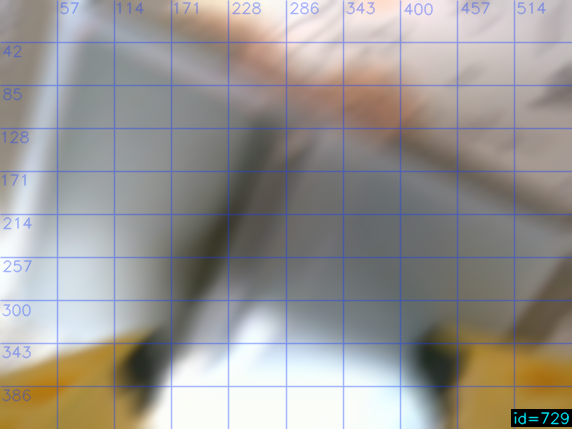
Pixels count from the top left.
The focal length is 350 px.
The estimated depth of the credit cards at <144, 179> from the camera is 4 inches.
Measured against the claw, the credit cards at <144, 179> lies left.
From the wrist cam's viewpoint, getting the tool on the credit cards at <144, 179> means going up.
